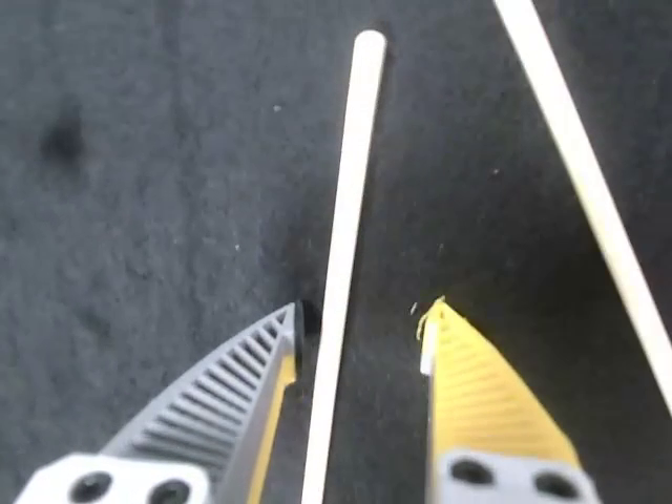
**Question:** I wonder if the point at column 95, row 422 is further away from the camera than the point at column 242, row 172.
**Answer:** yes

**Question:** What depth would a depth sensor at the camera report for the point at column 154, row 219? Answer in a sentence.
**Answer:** I'd estimate 11.6 cm.

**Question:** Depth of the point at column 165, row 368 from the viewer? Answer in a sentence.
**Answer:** It's roughly 12.8 cm from the lens.

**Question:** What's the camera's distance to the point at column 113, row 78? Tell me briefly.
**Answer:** Around 10.6 cm.

